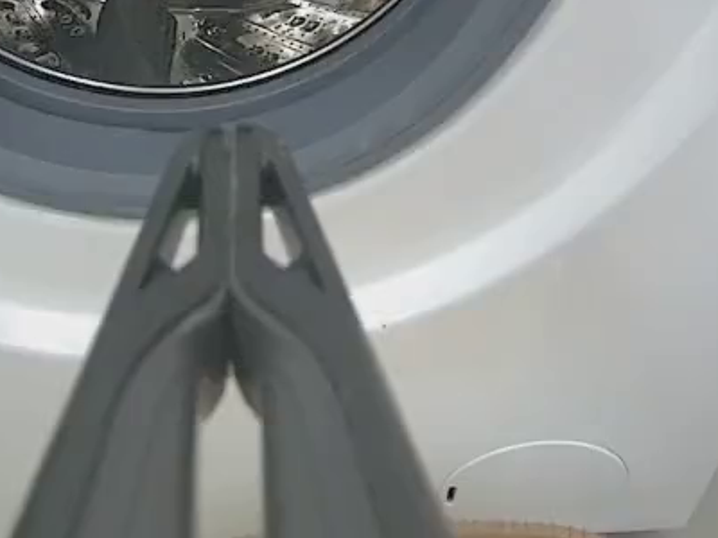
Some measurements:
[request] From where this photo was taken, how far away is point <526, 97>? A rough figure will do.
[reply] 0.39 metres
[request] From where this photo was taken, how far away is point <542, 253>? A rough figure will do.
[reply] 0.43 metres
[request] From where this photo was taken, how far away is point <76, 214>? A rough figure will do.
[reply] 0.41 metres
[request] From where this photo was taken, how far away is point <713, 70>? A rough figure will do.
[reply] 0.37 metres
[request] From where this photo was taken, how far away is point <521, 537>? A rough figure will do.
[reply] 0.50 metres
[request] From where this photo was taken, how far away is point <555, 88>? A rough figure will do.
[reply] 0.39 metres
